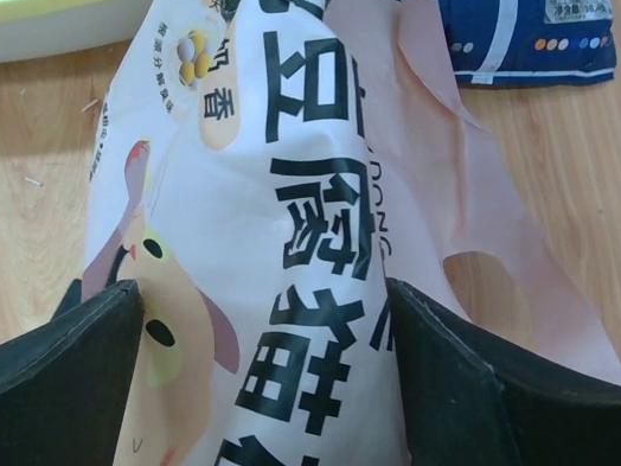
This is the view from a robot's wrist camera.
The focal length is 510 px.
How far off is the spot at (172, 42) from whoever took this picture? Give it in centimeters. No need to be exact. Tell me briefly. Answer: 16 cm from the camera.
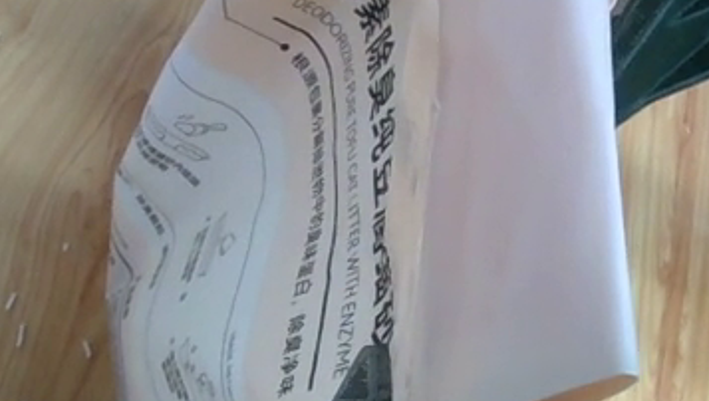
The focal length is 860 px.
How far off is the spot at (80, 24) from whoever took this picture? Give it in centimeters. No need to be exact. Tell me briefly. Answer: 38 cm from the camera.
